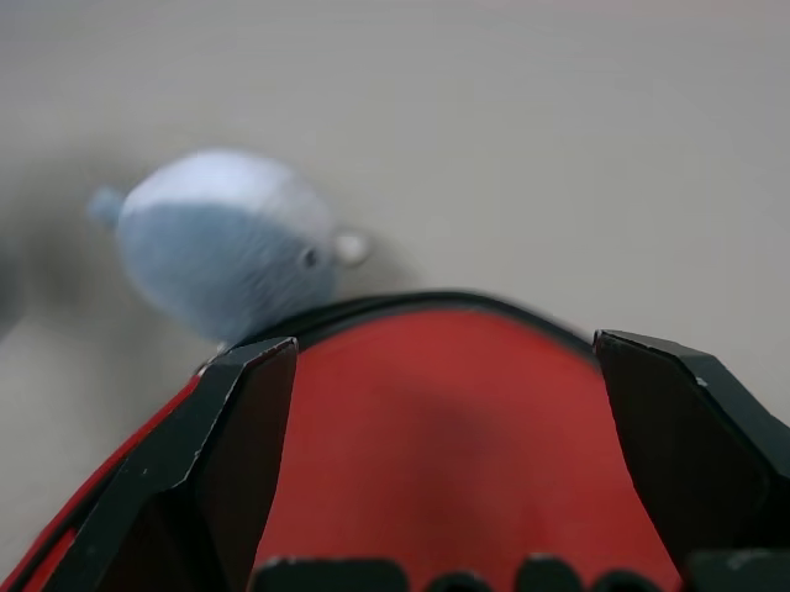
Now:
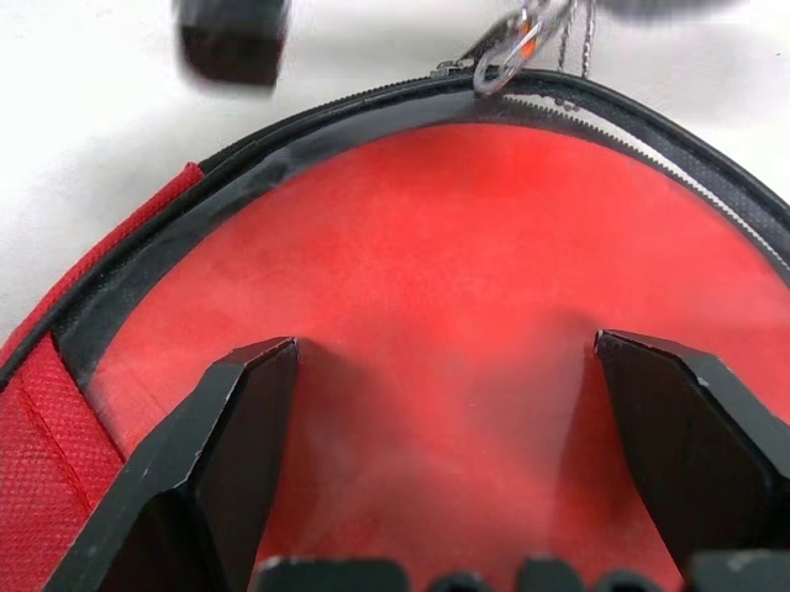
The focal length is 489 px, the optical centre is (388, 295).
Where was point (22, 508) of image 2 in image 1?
out of view
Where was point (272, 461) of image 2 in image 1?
on the gripper
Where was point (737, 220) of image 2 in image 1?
hidden
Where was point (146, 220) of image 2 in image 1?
hidden
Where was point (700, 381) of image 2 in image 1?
on the gripper
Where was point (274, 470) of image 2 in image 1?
on the gripper
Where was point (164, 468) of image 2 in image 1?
on the gripper
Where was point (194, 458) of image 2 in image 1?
on the gripper
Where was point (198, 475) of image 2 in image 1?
on the gripper
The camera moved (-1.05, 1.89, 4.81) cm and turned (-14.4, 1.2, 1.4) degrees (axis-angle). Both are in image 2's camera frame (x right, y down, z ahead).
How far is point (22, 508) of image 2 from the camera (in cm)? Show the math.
In image 1: out of view, so can't triangulate
Depth ≈ 8.0 cm
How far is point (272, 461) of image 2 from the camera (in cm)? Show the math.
In image 1: it moves with the camera, so can't triangulate
Depth ≈ 8.3 cm
